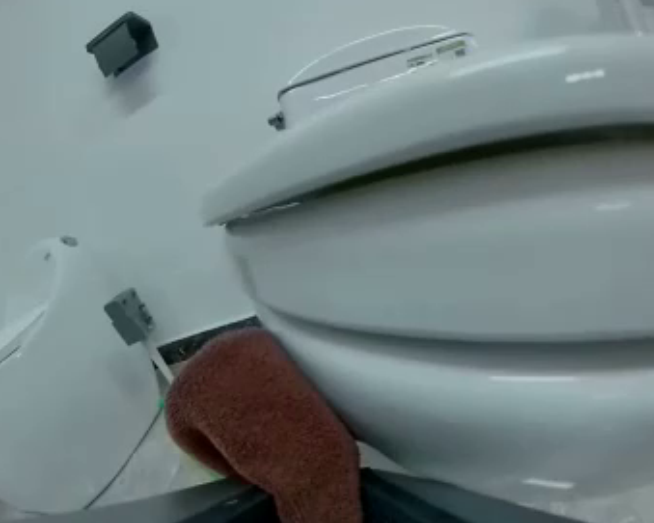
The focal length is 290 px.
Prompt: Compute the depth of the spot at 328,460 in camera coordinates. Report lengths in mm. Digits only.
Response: 70

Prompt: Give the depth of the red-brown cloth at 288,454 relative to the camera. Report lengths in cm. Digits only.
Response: 6.9

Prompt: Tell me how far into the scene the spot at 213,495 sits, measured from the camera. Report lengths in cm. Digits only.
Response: 6.1

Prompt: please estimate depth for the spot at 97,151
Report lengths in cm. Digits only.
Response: 83.6

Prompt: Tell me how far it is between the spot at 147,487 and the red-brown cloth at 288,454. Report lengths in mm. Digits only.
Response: 720

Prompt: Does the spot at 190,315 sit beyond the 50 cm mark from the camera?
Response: Yep

